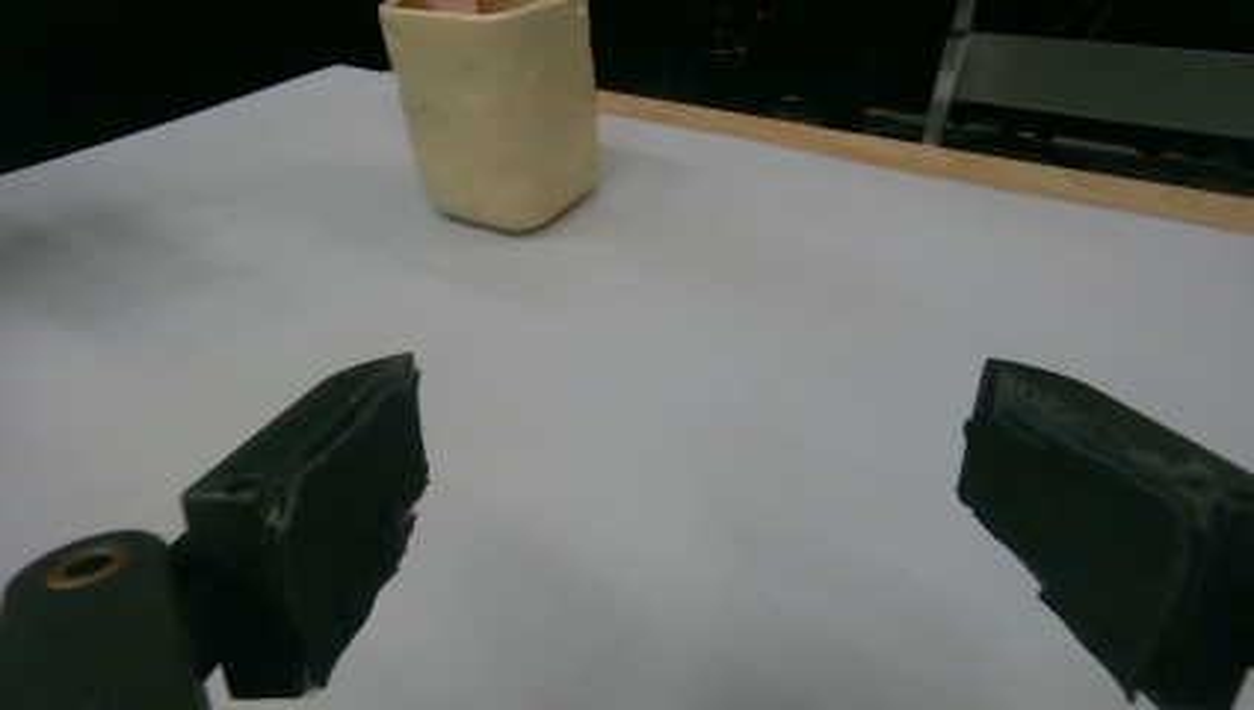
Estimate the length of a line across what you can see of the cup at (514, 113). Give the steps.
Physical size: about 9.9 cm
Edge pixels: (405, 119), (594, 109)
Apparent size = sqrt((594 - 405)^2 + (119 - 109)^2) = 189 px
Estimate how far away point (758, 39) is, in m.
1.852
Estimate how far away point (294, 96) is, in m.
0.566
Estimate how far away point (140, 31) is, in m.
0.639
